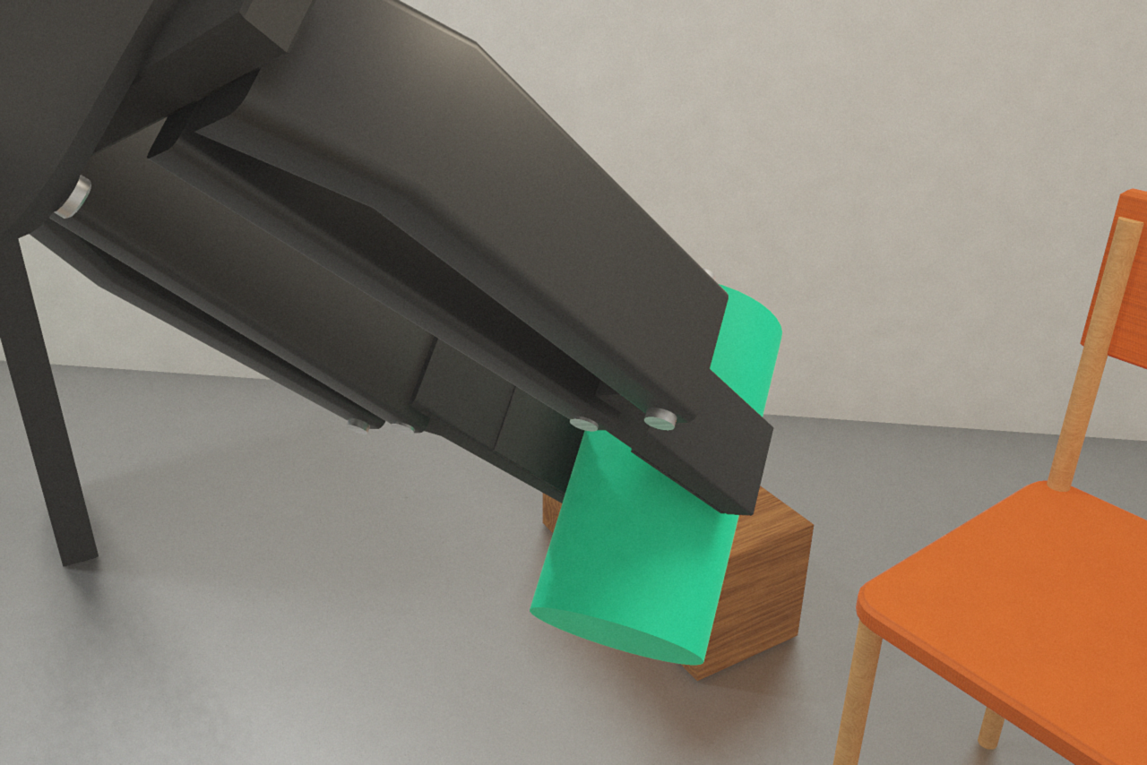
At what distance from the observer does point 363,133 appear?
0.348ft

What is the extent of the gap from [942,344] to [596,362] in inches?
90.81

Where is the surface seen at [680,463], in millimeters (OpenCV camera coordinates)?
(18, 14, 169)

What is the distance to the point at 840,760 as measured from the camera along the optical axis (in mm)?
1188

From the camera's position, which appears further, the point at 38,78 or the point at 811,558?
the point at 811,558

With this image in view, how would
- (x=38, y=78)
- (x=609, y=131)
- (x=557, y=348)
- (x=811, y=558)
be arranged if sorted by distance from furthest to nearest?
(x=609, y=131) > (x=811, y=558) > (x=557, y=348) > (x=38, y=78)

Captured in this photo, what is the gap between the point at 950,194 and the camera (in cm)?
212.6

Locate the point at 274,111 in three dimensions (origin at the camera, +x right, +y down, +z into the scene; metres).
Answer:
(-0.031, -0.028, 0.103)

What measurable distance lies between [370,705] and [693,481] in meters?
1.506

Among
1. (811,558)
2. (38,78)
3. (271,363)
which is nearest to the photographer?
(38,78)

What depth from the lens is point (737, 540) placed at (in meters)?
1.557

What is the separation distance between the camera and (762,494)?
1.675 m

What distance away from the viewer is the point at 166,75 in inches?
4.29

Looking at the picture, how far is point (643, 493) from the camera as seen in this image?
18.5 centimetres

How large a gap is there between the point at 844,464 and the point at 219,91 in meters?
2.212

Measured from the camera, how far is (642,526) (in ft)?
0.600

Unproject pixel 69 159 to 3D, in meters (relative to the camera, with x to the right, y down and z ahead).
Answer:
(-0.053, -0.023, 0.104)

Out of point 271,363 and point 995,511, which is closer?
point 271,363

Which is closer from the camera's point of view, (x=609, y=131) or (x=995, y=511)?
(x=995, y=511)

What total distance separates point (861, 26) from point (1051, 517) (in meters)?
1.166

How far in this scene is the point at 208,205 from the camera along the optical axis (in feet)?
0.503

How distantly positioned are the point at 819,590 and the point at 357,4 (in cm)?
182.7

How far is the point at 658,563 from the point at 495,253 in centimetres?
8.4
